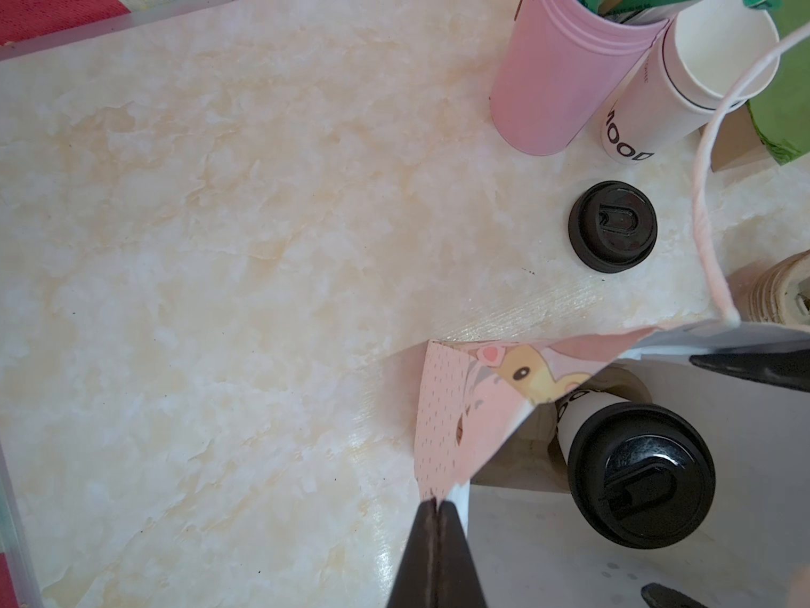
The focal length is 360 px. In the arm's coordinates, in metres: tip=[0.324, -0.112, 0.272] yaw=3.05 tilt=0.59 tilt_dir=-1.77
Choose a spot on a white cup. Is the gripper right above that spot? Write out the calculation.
White cup: at (719, 34)
Going straight down, the gripper lands at: (413, 402)
Offset right in the image: about 0.235 m
Offset up in the image: about 0.274 m
Image right, in the arm's axes = (cos(yaw), sin(yaw)) = (cos(3.05), sin(3.05)) = (-0.996, 0.091)
Image up, in the arm's axes = (-sin(yaw), cos(yaw)) = (-0.091, -0.996)
Move = offset right * image right + offset up * image up = 0.235 * (-0.996, 0.091) + 0.274 * (-0.091, -0.996) = (-0.259, -0.252) m
Target = tip + move = (0.324, -0.112) + (-0.259, -0.252) = (0.065, -0.364) m
Length of the move = sqrt((-0.259)^2 + (-0.252)^2) = 0.361 m
Lined up (within 0.02 m)? 0.361 >= 0.02, so no
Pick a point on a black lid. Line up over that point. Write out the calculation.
Black lid: at (612, 221)
Going straight down, the gripper lands at: (413, 402)
Offset right in the image: about 0.201 m
Offset up in the image: about 0.169 m
Image right, in the arm's axes = (cos(yaw), sin(yaw)) = (cos(3.05), sin(3.05)) = (-0.996, 0.091)
Image up, in the arm's axes = (-sin(yaw), cos(yaw)) = (-0.091, -0.996)
Move = offset right * image right + offset up * image up = 0.201 * (-0.996, 0.091) + 0.169 * (-0.091, -0.996) = (-0.216, -0.150) m
Target = tip + move = (0.324, -0.112) + (-0.216, -0.150) = (0.108, -0.262) m
Length of the move = sqrt((-0.216)^2 + (-0.150)^2) = 0.263 m
Lined up before moving (within 0.02 m)? 0.263 >= 0.02, so no
